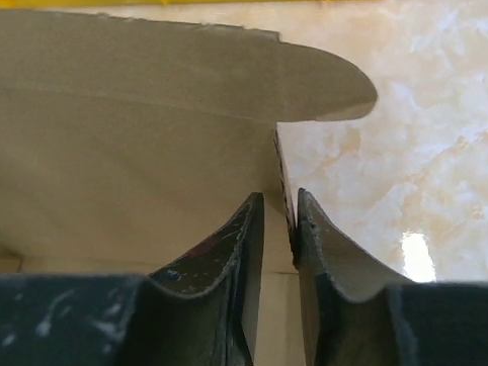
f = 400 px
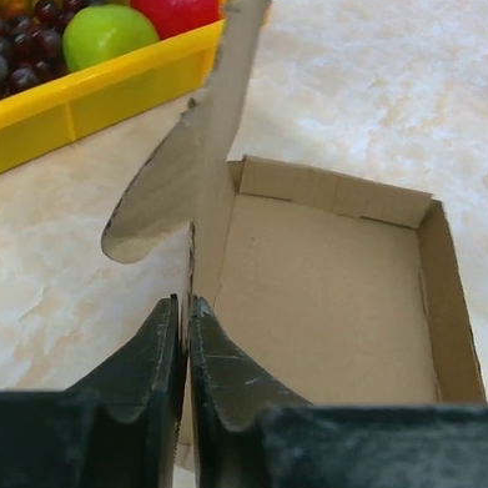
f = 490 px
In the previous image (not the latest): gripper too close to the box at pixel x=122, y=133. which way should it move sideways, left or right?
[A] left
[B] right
B
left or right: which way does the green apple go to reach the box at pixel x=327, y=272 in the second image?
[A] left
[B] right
B
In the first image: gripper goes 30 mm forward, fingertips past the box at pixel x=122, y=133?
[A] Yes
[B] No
A
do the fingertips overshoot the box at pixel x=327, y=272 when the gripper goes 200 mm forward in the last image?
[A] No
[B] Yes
B
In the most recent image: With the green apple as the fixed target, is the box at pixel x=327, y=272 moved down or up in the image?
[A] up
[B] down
A
